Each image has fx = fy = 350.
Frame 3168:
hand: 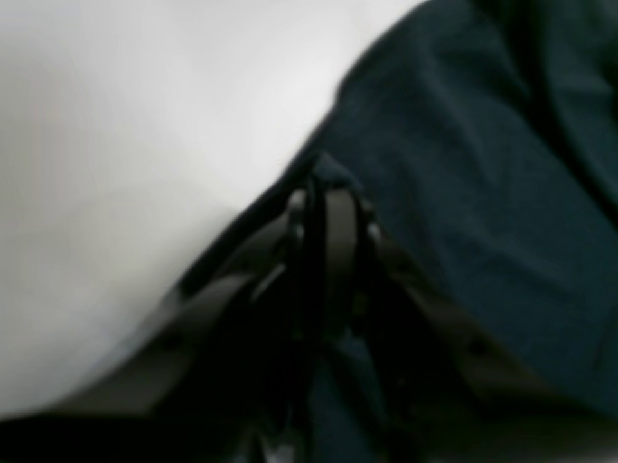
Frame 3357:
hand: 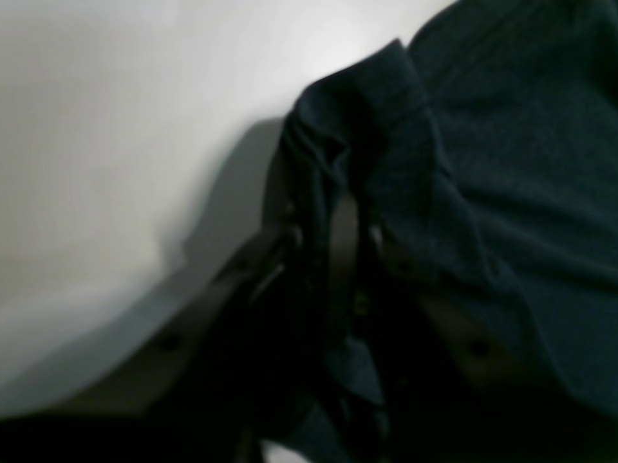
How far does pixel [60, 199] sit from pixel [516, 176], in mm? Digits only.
174
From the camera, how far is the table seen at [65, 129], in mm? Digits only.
103
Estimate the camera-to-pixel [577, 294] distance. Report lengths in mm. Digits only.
160
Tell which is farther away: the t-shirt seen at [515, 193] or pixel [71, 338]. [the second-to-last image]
t-shirt seen at [515, 193]
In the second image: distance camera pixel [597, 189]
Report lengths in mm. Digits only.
169
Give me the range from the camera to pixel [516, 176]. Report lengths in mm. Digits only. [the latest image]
154
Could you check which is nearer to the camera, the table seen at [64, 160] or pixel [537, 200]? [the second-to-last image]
table seen at [64, 160]
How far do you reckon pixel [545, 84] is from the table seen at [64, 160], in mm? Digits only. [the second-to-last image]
293
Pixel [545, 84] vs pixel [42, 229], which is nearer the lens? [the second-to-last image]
pixel [42, 229]
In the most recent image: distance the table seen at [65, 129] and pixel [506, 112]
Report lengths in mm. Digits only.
171
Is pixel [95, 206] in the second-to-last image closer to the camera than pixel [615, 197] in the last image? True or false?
True.
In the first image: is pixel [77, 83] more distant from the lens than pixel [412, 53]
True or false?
False.
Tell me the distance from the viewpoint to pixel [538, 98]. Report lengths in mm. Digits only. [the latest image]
162
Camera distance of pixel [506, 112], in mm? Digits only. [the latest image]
156
